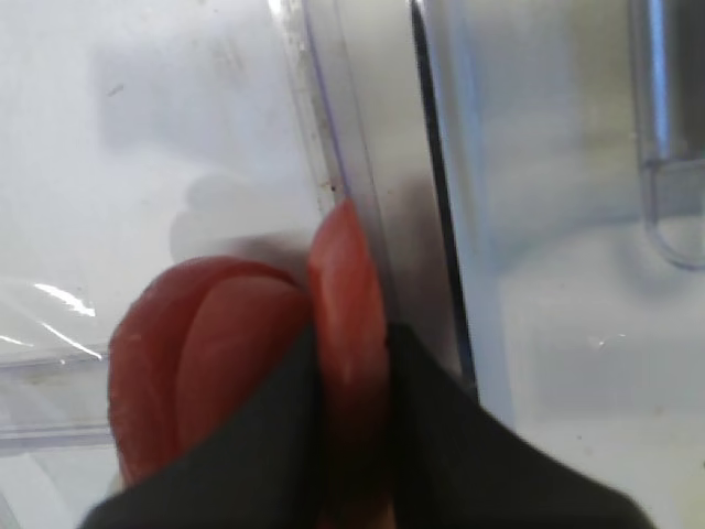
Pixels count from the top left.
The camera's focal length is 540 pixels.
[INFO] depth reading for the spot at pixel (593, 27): 120 mm
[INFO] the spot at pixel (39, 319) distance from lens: 179 mm
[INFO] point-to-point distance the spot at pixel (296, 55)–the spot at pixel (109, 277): 91 mm
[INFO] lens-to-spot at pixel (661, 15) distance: 117 mm
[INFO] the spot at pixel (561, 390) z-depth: 154 mm
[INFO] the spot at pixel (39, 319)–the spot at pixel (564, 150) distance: 168 mm
